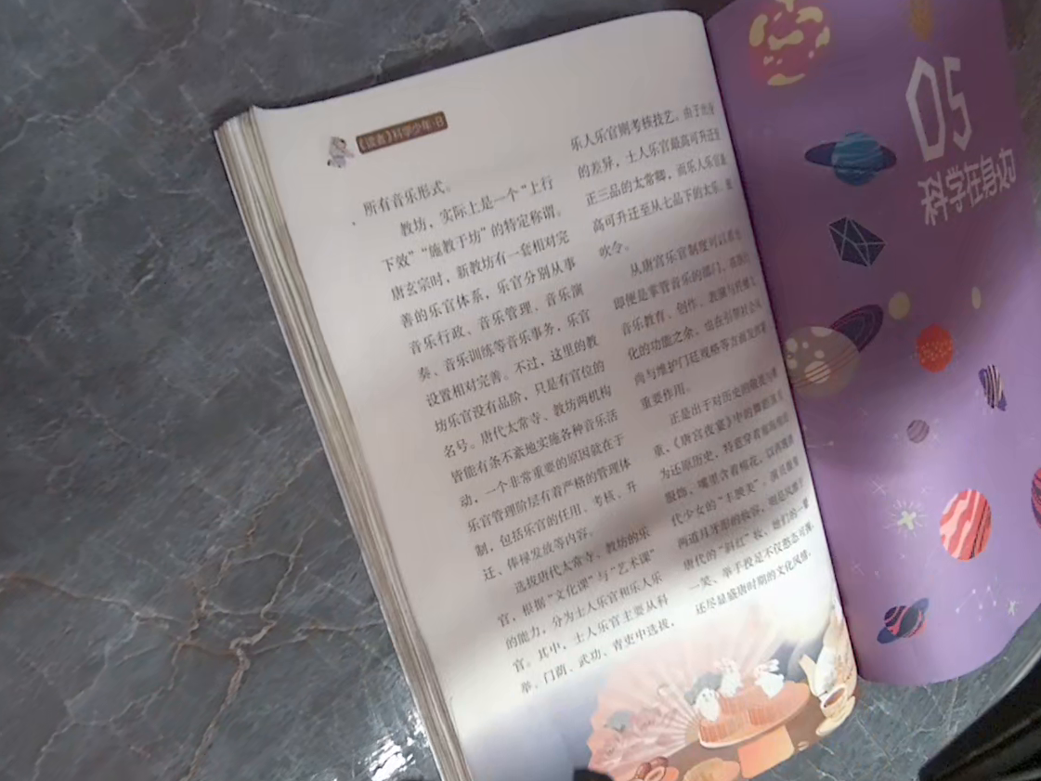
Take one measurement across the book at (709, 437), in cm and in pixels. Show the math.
Physical span ~ 26.8 cm
Opposite edges: (599, 25), (795, 754)
Span in the image = sqrt((795 - 599)**2 + (754 - 25)**2) = 755 px
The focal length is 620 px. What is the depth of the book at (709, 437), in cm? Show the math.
Distance = focal length * physical span / span in the image = 620 * 26.8 / 755 = 22.0 cm
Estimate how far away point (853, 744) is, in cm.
28.7
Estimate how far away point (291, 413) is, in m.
0.194
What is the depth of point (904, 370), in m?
0.233
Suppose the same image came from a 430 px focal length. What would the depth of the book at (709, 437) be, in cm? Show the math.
Distance = focal length * physical span / span in the image = 430 * 26.8 / 755 = 15.3 cm
